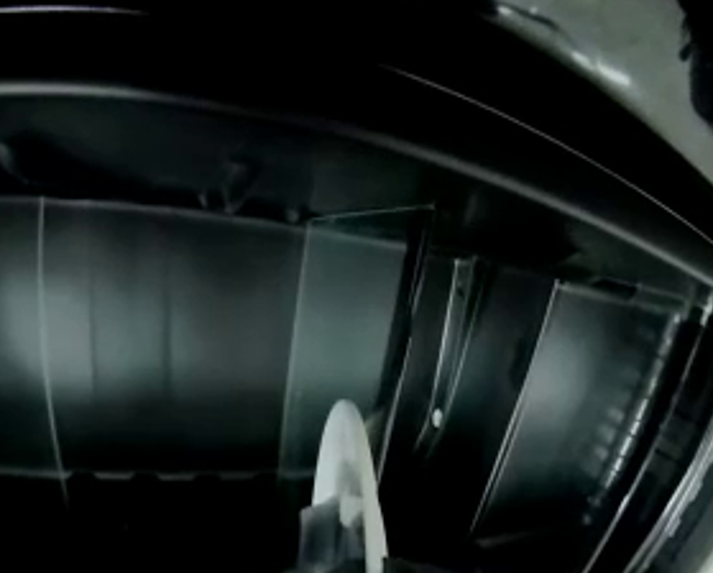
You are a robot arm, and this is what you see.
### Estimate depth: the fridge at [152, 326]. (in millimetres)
328 mm.

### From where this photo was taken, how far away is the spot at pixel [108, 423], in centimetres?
Roughly 32.7 cm from the viewpoint.

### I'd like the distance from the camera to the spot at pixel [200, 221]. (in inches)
12.8 in from the camera.

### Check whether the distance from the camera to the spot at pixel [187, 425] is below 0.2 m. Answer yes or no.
no

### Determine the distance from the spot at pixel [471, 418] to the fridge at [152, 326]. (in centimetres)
About 32.9 cm.

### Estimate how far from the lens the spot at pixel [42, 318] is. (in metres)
Approximately 0.286 m.

